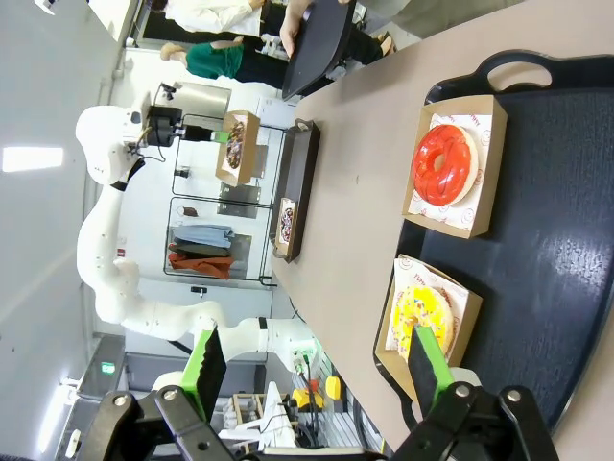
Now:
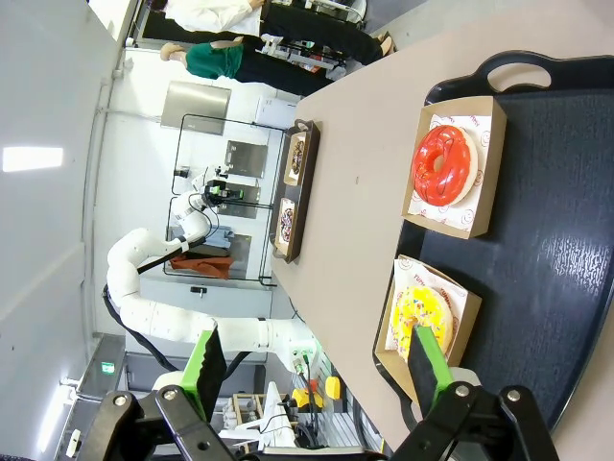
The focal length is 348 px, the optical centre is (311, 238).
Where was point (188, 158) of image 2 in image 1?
[188, 158]
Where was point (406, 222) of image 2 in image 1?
[406, 221]
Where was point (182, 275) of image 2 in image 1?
[183, 275]
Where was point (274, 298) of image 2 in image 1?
[275, 298]
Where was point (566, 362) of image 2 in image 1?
[567, 362]
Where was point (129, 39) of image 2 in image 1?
[130, 39]
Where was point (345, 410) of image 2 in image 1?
[346, 410]
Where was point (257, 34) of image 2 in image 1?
[257, 34]
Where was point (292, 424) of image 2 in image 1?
[292, 423]
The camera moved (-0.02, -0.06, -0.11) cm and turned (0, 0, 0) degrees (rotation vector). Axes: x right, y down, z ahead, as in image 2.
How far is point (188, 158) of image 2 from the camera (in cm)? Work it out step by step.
Same point in image 1: (188, 158)
Lens distortion: too large to triangulate
Depth by eye ≈ 398.0 cm
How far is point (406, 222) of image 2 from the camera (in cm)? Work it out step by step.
Same point in image 1: (406, 221)
Lens distortion: small
Without the rotation = (406, 221) rotated by (0, 0, 0) degrees = (406, 221)
Disparity in y = 221 − 222 = -1 px, too small to triangulate
Depth by eye ≈ 43.0 cm
